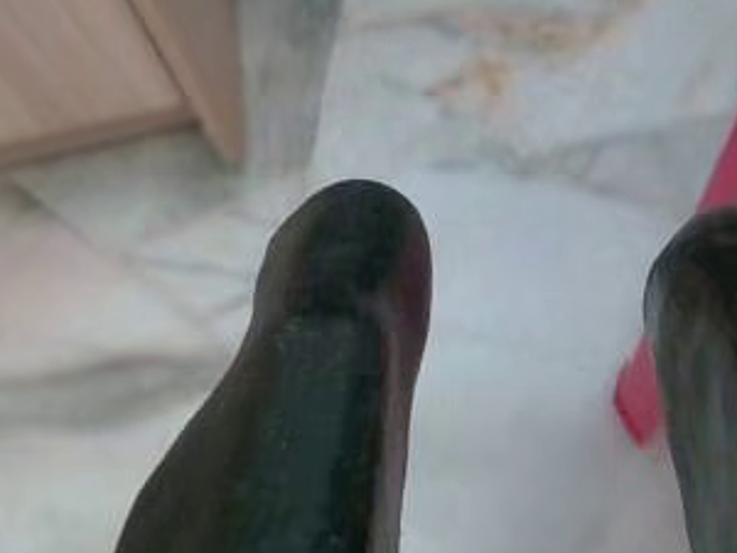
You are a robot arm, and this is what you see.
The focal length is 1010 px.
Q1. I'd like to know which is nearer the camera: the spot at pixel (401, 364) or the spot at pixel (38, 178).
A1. spot at pixel (401, 364)

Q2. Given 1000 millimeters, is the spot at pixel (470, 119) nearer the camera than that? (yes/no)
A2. Yes

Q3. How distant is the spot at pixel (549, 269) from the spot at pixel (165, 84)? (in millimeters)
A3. 316

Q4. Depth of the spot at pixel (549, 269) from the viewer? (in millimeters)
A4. 742

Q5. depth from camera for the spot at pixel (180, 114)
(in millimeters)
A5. 775

